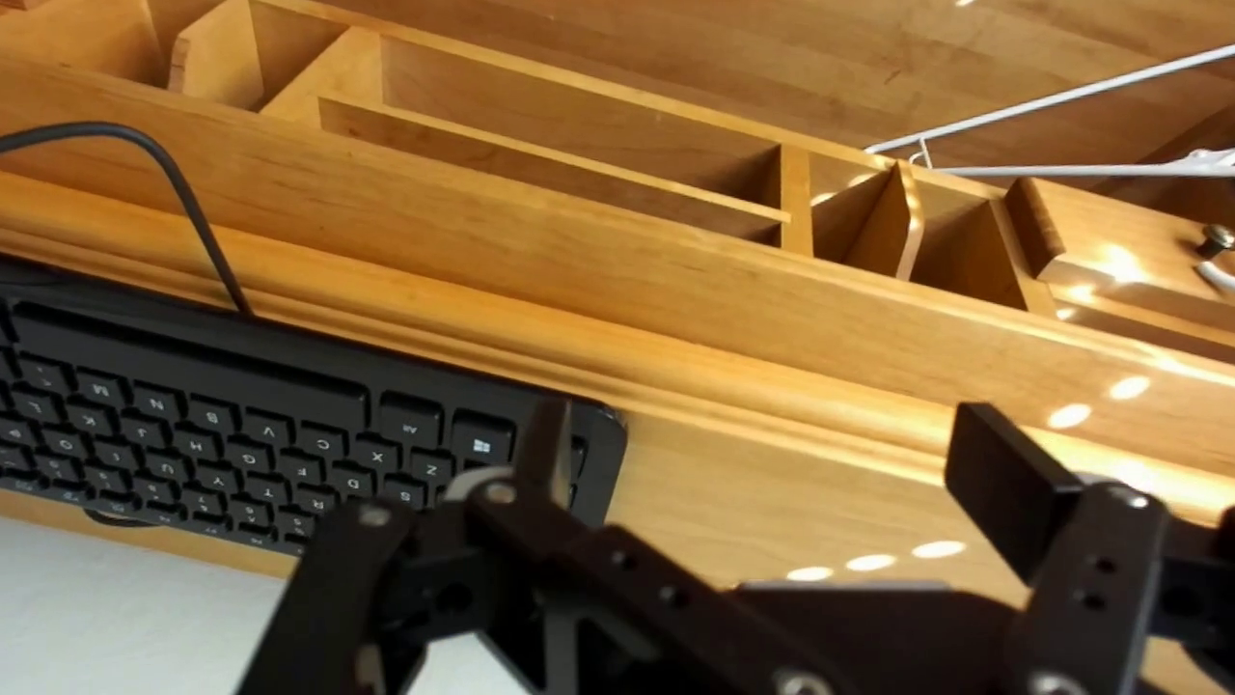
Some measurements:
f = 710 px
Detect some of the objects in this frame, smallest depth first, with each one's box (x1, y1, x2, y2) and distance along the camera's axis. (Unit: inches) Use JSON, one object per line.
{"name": "black keyboard", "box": [0, 255, 626, 555], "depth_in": 9.5}
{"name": "wooden desk organizer", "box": [0, 0, 1235, 600], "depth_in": 10.6}

